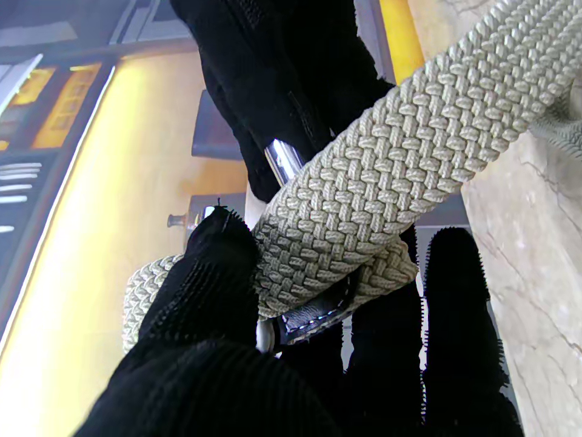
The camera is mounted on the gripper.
Q1. Estimate the camera's range to point (461, 85). (in cm) Just the number.
A1. 8.6

Q2. Can you see whether point (162, 122) or point (45, 371) is farther from the camera?
A2. point (162, 122)

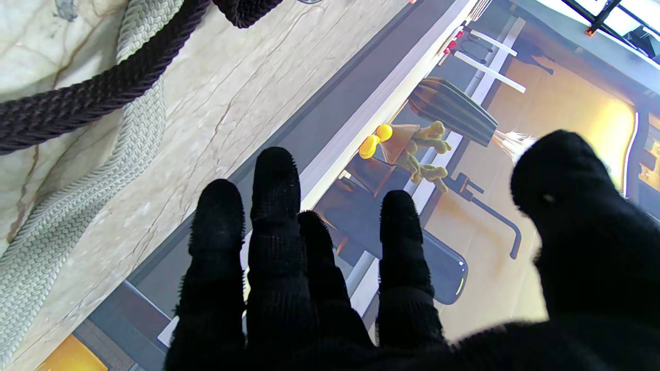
Q3. Estimate the camera's range to point (287, 17). (in cm) Just the number.
A3. 28.5

Q4. Can you see whether point (103, 300) or point (331, 167) is farther from the camera?
A4. point (331, 167)

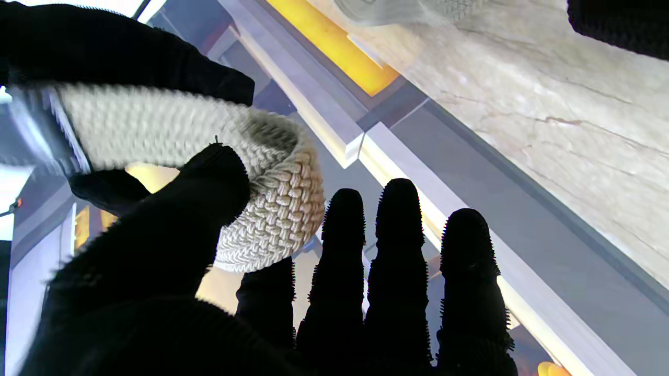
Q5. Estimate the camera's range to point (523, 344). (in cm) Just the number.
A5. 32.1

Q6. Can you see whether point (442, 108) or point (51, 165) is farther from the camera?
A6. point (442, 108)

